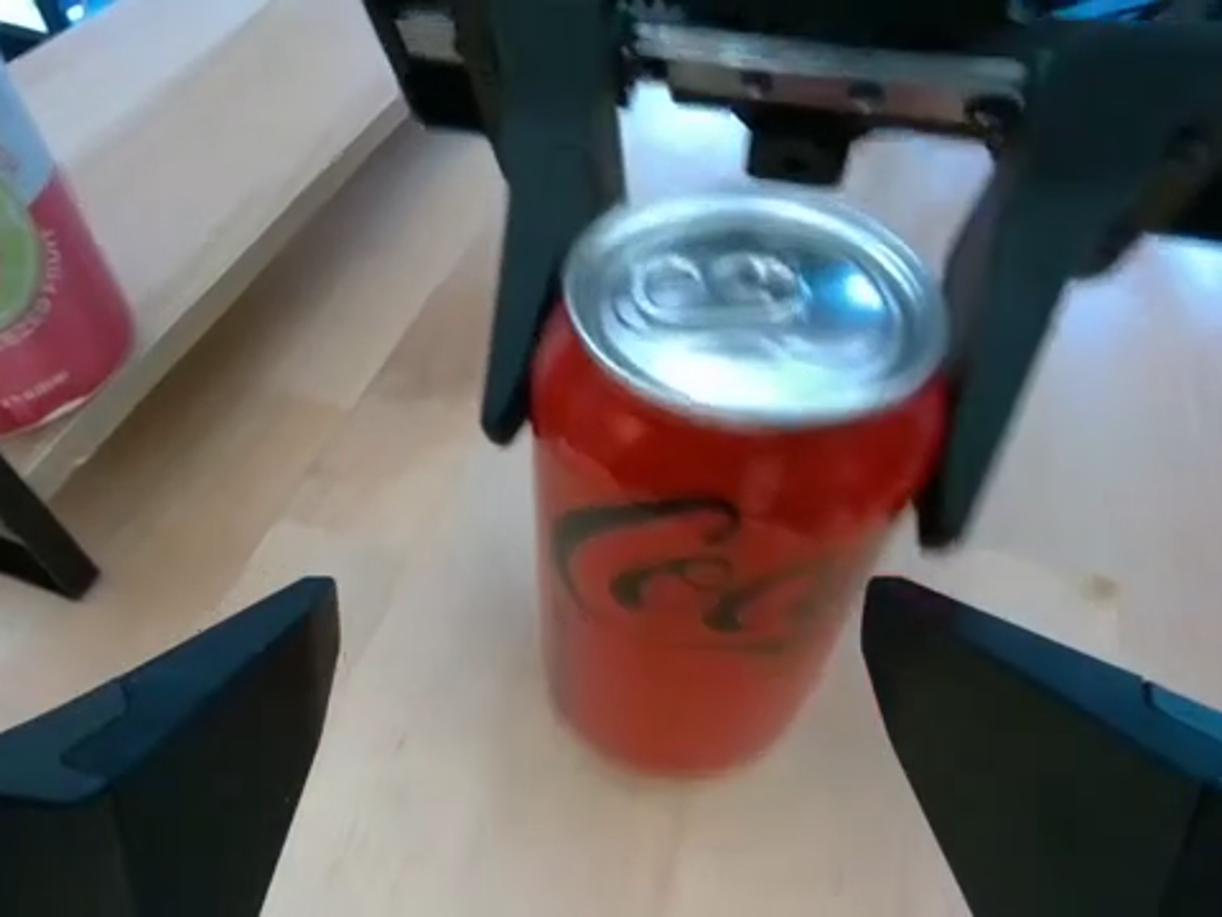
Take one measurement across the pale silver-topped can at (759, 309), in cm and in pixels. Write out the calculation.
Real span ~ 5.3 cm
Edge pixels: (573, 321), (944, 298)
Span in pixels = sqrt((944 - 573)**2 + (321 - 298)**2) = 372 px
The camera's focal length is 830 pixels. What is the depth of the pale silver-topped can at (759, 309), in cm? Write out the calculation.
Depth = focal length * real span / span in pixels = 830 * 5.3 / 372 = 11.8 cm
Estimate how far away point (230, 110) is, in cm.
33.8
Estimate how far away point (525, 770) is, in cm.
20.0
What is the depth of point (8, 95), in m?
0.179
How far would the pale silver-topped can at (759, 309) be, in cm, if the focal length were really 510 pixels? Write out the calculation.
Depth = focal length * real span / span in pixels = 510 * 5.3 / 372 = 7.3 cm
